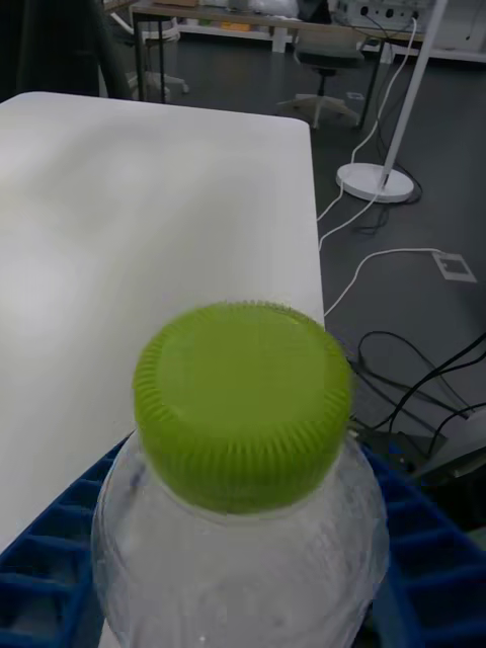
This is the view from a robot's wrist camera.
1. Tell me how far into the scene the point at (x=463, y=37) sits, measured from the camera. [feet]
14.7 feet
2. Which is closer to the camera if you compare the point at (x=96, y=431) and the point at (x=161, y=126)?
the point at (x=96, y=431)
3. Distance, the point at (x=358, y=199) to the point at (x=96, y=431)? [feet]
7.4 feet
4. Which is further into the scene, the point at (x=439, y=79) or the point at (x=358, y=199)?
the point at (x=439, y=79)
